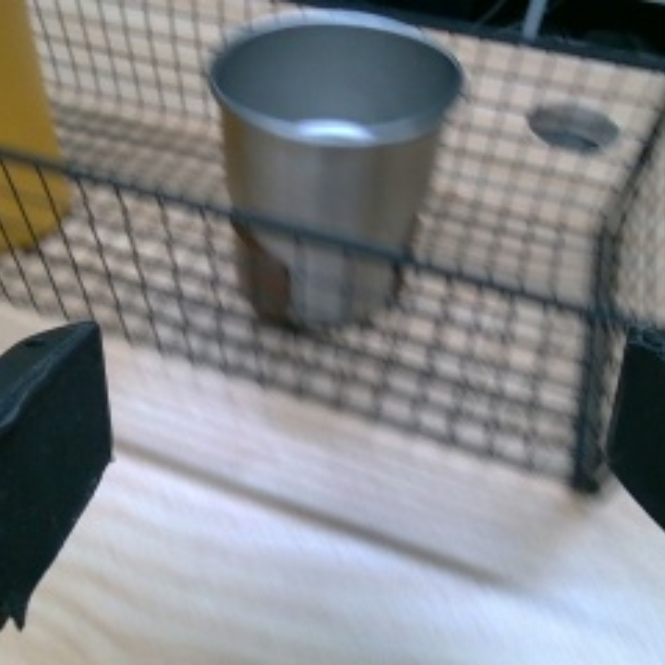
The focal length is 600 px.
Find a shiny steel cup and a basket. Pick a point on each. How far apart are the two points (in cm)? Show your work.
Shiny steel cup: at (336, 84), depth ≈ 22.5 cm
Basket: at (566, 253), depth ≈ 26.0 cm
Gap across the image ≈ 11.7 cm
Depth gap = 26.0 - 22.5 = 3.5 cm
Total distance = √(gap across the image² + depth gap²) = √(11.7² + 3.5²) = 12.2 cm
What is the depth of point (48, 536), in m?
0.073
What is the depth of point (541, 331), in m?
0.231
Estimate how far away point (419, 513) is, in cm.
18.3
